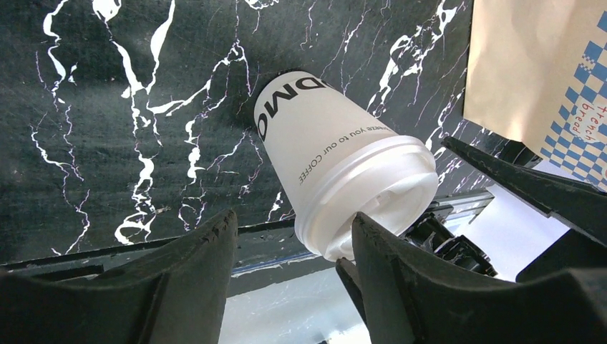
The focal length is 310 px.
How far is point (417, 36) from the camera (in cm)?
27.0
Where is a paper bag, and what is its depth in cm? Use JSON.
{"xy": [536, 82], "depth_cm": 29.1}
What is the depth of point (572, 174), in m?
0.32
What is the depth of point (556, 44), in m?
0.25
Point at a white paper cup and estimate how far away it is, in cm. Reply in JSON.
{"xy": [353, 168], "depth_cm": 14.5}
